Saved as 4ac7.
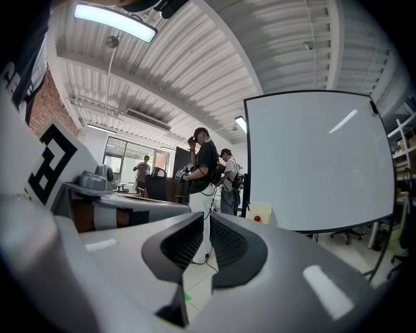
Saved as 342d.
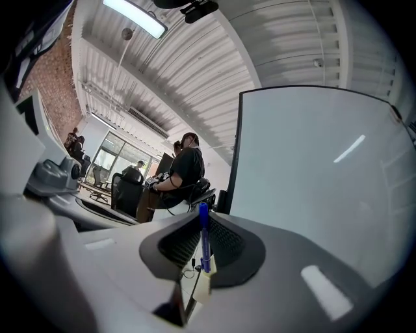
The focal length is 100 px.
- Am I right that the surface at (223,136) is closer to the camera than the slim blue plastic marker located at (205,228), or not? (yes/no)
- no
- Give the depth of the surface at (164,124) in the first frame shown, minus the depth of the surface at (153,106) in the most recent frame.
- 0.67 metres
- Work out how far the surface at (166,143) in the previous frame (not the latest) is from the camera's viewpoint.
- 4.85 metres
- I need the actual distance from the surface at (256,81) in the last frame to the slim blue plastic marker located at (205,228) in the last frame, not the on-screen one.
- 1.73 metres
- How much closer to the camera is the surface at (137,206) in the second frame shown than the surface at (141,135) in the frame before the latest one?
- 2.86 metres
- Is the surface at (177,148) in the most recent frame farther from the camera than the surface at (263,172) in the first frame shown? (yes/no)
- yes
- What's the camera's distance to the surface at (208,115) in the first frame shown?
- 2.57 metres
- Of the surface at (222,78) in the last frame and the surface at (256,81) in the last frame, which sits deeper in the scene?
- the surface at (222,78) in the last frame
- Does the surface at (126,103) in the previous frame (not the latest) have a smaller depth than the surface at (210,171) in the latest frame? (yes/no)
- yes
